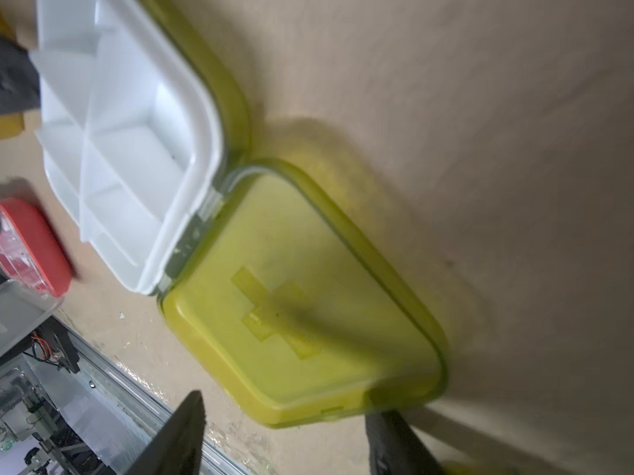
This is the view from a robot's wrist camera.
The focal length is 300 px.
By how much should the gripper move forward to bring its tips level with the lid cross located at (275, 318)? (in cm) 1.5
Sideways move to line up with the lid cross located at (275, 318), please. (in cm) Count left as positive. 0.4
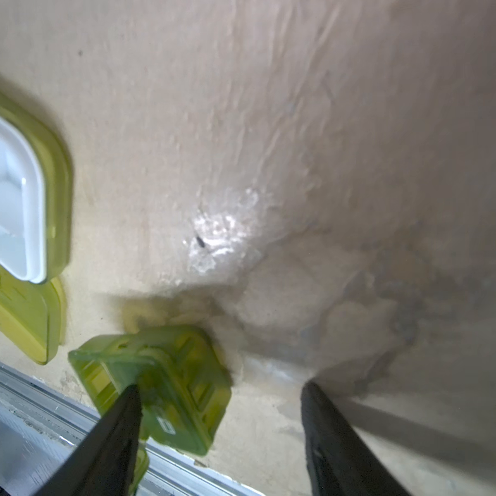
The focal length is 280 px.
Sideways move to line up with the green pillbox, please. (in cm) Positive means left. 1.8
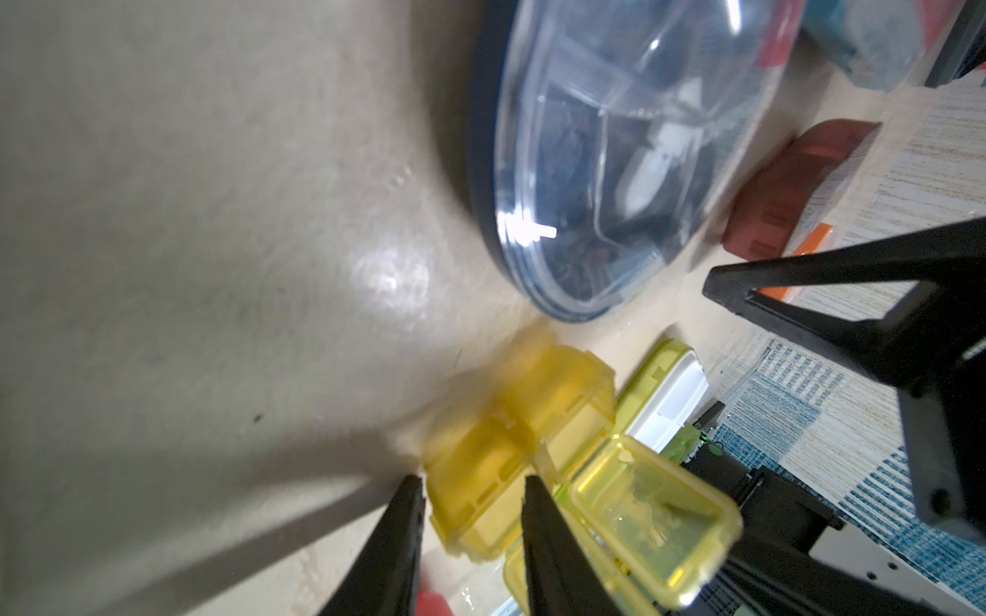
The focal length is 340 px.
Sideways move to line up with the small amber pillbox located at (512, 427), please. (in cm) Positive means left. -0.9
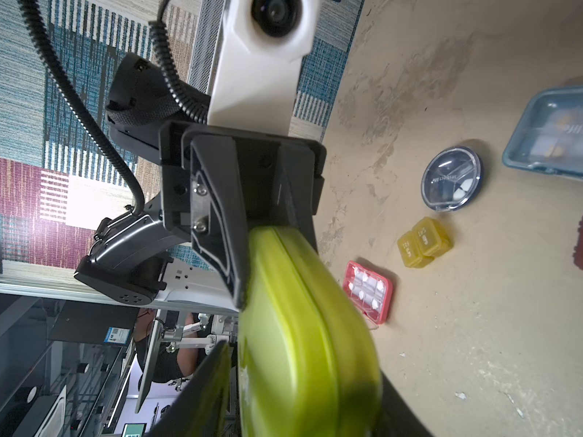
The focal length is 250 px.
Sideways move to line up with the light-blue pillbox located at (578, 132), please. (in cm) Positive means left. -23.3
